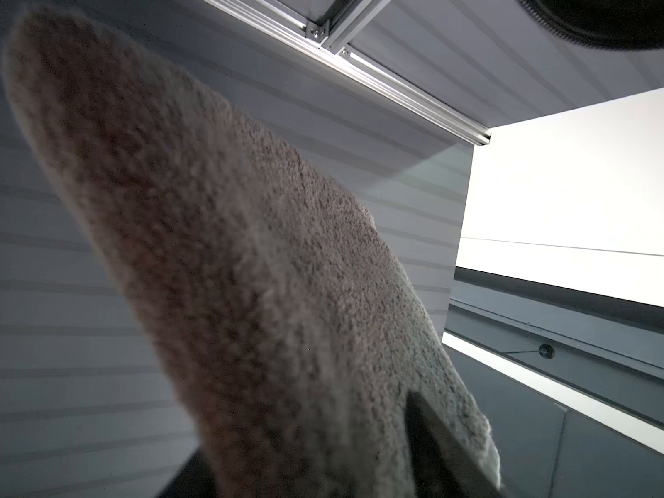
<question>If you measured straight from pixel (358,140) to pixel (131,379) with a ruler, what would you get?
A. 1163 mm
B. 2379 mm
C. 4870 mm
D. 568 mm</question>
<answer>D</answer>
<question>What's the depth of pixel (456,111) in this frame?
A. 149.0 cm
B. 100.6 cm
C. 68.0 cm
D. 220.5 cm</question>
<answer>C</answer>
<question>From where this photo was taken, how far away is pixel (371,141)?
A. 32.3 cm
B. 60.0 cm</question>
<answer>B</answer>
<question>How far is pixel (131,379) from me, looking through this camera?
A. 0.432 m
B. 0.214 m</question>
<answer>A</answer>
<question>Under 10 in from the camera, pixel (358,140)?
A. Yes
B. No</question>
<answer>B</answer>
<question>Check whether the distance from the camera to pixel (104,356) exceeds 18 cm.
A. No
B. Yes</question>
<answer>B</answer>
